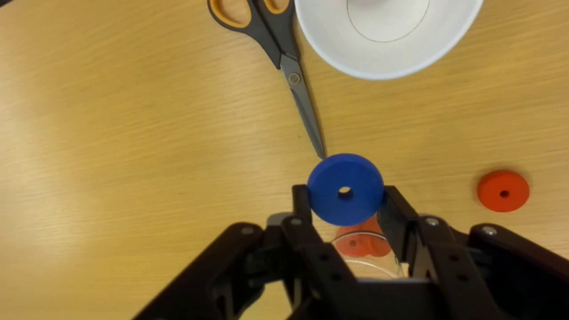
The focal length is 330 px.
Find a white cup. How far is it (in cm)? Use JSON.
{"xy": [380, 39], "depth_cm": 26.0}
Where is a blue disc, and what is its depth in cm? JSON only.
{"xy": [344, 179], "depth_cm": 15.2}
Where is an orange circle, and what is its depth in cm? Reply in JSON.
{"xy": [502, 186], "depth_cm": 27.2}
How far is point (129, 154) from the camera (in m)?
0.389
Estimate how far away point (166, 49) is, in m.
0.325
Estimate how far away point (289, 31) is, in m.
0.278
